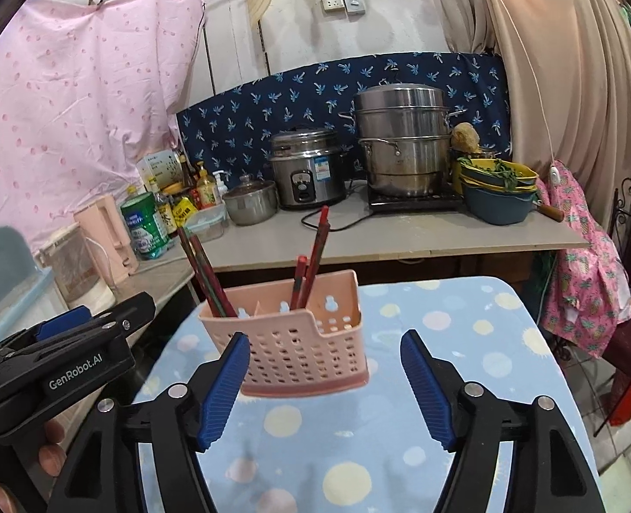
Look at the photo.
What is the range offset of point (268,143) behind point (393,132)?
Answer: Approx. 44.0 cm
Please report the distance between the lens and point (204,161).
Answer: Approx. 115.1 cm
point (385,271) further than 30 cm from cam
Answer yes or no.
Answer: Yes
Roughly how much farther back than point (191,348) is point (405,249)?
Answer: Approx. 11.6 cm
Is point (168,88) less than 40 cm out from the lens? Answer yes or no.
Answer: No
